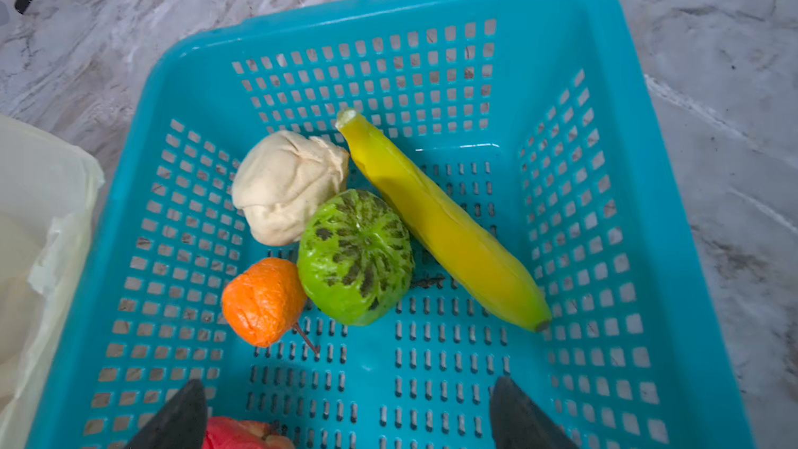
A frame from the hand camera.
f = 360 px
The way the beige knobbly ball must go, vertically in the frame, to land at the green round fruit seen at <354, 257> is down.
Which way the beige knobbly ball moves to reach the yellow banana, left or right in the image: right.
